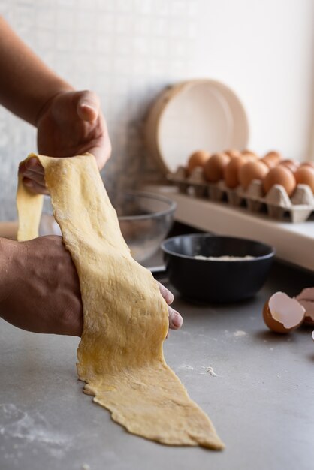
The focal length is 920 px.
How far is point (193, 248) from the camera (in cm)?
140.6
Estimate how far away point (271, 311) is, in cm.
119.5
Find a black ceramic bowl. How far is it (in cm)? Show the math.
Position in the image: (215, 269)
Endpoints: (166, 263), (268, 271)
Apparent size = √((268 - 166)² + (271 - 263)²) = 102 px
Physical size ≈ 14.3 cm
Distance = focal length · physical size / apparent size = 920 · 14.3 / 102 = 129.0 cm
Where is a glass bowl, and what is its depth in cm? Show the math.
Position in the image: (132, 221)
Endpoints: (40, 221), (171, 222)
Apparent size = √((171 - 40)² + (222 - 221)²) = 131 px
Physical size ≈ 20.1 cm
Distance = focal length · physical size / apparent size = 920 · 20.1 / 131 = 141.2 cm
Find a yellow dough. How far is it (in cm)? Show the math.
Position in the image: (116, 311)
Endpoints: (51, 158), (173, 444)
Apparent size = √((173 - 51)² + (444 - 158)²) = 311 px
Physical size ≈ 35.1 cm
Distance = focal length · physical size / apparent size = 920 · 35.1 / 311 = 103.8 cm
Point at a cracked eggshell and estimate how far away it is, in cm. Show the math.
Position in the image: (282, 313)
Endpoints: (264, 305), (302, 321)
Apparent size = √((302 - 264)² + (321 - 305)²) = 41 px
Physical size ≈ 5.3 cm
Distance = focal length · physical size / apparent size = 920 · 5.3 / 41 = 118.9 cm
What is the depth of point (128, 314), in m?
1.035
